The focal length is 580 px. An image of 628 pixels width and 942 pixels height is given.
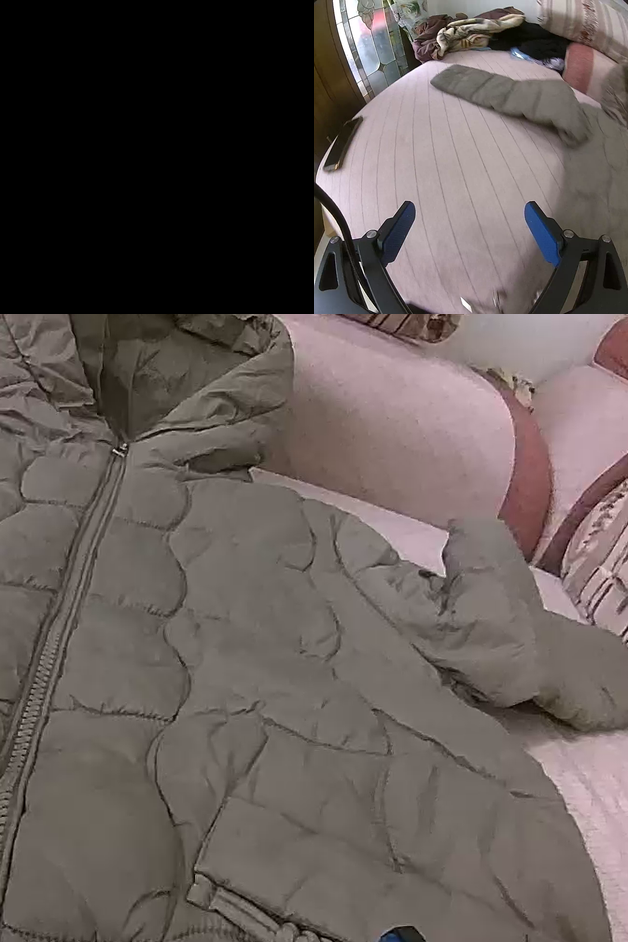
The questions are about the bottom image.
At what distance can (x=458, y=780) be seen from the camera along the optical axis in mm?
251

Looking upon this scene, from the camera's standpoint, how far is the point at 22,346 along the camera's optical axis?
0.400 metres

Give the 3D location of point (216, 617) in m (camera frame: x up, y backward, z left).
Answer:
(0.006, -0.323, 0.055)

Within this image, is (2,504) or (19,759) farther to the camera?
(2,504)

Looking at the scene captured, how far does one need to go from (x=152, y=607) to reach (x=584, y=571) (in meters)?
0.675

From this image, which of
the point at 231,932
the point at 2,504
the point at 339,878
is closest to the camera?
the point at 231,932

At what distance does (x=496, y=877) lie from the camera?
21.9cm

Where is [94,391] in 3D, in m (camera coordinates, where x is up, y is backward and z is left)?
(0.227, -0.473, 0.182)

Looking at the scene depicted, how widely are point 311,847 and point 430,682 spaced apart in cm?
17.5

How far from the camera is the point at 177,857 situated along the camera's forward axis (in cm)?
16.6

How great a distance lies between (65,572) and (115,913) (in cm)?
20.6

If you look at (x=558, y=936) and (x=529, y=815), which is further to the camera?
(x=529, y=815)

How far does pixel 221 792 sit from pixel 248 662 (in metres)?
0.088

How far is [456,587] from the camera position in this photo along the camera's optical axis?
0.396m

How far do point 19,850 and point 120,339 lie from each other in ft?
1.646

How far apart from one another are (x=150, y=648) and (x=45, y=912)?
0.144 m

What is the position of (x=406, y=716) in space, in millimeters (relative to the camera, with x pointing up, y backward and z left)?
(-43, -287, -47)

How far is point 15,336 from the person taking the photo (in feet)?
1.303

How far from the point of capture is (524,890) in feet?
0.721

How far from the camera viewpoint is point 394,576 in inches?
17.14

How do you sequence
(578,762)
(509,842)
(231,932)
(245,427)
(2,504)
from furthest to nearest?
1. (245,427)
2. (578,762)
3. (2,504)
4. (509,842)
5. (231,932)

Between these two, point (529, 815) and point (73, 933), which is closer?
point (73, 933)

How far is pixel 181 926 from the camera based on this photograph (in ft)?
0.482
